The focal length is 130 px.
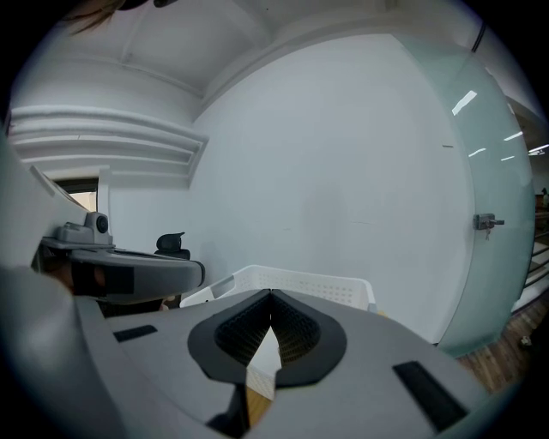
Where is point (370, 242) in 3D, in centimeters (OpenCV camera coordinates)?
(51.9, 9.7, 59.2)

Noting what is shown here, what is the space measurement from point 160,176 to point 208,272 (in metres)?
1.213

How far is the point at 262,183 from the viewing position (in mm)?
873

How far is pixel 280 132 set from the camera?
75.3 centimetres

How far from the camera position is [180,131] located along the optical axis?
0.874 meters

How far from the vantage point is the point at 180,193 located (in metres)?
1.312

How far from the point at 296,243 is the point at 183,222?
1.330 m

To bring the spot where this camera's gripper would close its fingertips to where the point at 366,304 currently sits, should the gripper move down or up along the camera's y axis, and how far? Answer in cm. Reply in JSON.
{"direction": "down", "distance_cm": 9.7}

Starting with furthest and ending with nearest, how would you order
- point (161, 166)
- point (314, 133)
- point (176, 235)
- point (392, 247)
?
point (161, 166)
point (176, 235)
point (314, 133)
point (392, 247)

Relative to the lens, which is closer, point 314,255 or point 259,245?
point 314,255

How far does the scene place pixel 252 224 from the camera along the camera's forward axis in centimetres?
95.9

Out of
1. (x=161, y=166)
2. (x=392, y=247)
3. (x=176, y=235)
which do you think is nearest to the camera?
(x=392, y=247)

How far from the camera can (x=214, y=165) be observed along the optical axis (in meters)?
1.105

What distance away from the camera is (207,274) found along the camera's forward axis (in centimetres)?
140.8

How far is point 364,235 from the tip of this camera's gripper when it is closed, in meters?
0.702

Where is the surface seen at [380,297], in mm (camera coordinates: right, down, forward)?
(638, 433, 574)

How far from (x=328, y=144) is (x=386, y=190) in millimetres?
395

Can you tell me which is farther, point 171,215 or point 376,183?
point 171,215

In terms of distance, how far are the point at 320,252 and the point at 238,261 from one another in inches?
27.34

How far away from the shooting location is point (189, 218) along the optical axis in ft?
4.640

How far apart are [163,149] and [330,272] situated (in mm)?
1914

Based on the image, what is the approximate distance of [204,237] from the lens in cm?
130.9

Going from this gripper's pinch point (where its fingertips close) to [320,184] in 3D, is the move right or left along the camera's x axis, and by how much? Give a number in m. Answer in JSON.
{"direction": "right", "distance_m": 0.276}

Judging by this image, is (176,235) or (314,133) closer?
(314,133)

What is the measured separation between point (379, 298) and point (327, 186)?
74.1 centimetres

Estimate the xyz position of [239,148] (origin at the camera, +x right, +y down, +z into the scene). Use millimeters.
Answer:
(-263, -603, 933)

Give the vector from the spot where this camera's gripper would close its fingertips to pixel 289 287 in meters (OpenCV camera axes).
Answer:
(0.056, 0.133, 0.249)
